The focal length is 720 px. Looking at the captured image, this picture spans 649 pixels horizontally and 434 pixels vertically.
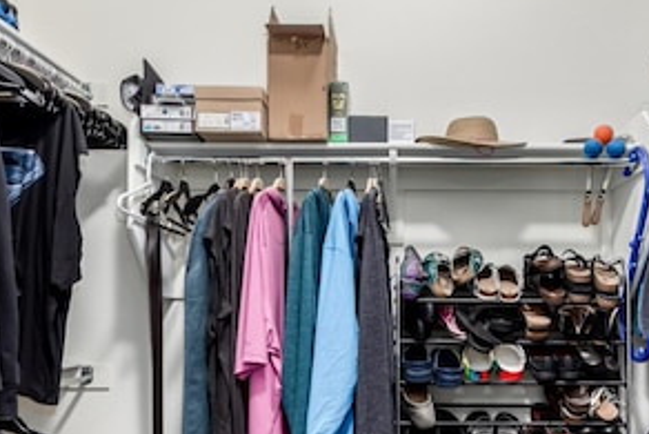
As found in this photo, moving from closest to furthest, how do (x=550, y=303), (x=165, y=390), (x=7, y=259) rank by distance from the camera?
(x=7, y=259) < (x=550, y=303) < (x=165, y=390)

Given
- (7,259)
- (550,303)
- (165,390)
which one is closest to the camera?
(7,259)

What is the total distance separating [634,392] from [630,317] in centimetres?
46

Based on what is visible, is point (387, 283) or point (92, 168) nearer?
point (387, 283)

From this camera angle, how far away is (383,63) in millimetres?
2890

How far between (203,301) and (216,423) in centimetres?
40

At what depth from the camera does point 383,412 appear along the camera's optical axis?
88.6 inches

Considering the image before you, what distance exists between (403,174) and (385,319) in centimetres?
68

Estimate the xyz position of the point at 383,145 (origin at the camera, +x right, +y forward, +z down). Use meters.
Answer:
(0.21, 2.53, -0.24)

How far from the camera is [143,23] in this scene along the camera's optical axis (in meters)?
3.02

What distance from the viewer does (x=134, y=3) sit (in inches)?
119

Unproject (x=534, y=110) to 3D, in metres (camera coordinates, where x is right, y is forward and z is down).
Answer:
(0.83, 2.80, -0.41)

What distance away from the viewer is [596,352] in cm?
237

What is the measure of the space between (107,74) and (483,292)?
5.60ft

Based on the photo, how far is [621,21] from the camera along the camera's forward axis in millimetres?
2799

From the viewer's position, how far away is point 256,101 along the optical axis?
2506 mm

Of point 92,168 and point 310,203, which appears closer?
point 310,203

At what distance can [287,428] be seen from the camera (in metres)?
2.36

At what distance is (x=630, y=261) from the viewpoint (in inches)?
90.9

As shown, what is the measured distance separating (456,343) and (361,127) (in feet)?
2.71

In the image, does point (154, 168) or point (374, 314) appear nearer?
point (374, 314)

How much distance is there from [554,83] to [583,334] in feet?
3.39

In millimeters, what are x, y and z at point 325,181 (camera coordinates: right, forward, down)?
(14, 2793, -127)
